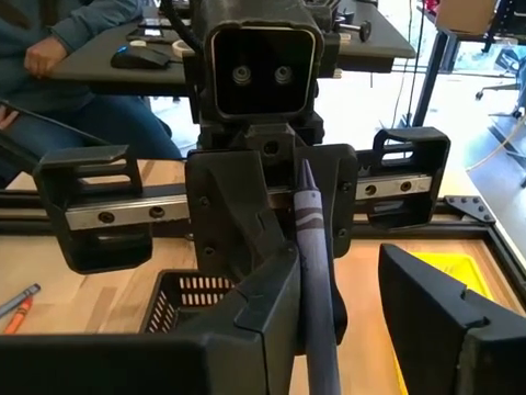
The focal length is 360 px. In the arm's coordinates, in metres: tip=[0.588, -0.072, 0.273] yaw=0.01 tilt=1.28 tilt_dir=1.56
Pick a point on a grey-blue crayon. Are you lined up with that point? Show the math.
Grey-blue crayon: pixel (309, 241)
Where the gripper would land if it went straight down: below the image
Error right in the image ≈ -0.011 m
Error up in the image ≈ 0.006 m
Image right, in the arm's axes = (cos(yaw), sin(yaw)) = (cos(0.01), sin(0.01)) = (1.000, 0.010)
Image up, in the arm's axes = (-sin(yaw), cos(yaw)) = (-0.010, 1.000)
Move = error right × image right + error up × image up = -0.011 × (1.000, 0.010) + 0.006 × (-0.010, 1.000) = (-0.011, 0.006) m
Goal = tip + move = (0.588, -0.072) + (-0.011, 0.006) = (0.577, -0.066) m
Distance to move = √((-0.011)² + 0.006²) = 0.013 m
Lined up (within 0.02 m)? 0.013 < 0.02, so yes
